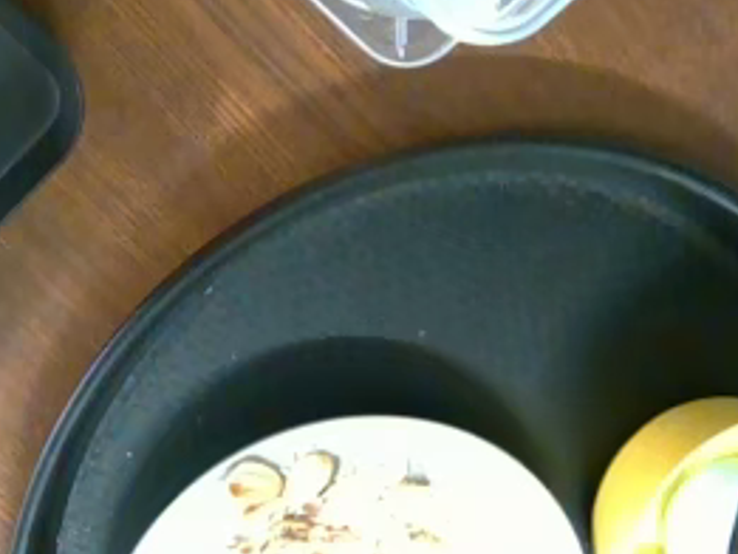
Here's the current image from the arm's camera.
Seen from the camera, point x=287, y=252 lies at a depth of 0.328 m.
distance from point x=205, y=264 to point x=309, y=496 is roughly 0.094 m
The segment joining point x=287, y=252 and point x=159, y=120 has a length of 0.065 m.
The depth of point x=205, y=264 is 0.315 m.
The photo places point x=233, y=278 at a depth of 0.326 m.
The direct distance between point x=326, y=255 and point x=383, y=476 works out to 0.085 m.
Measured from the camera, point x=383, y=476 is 0.348 m away.
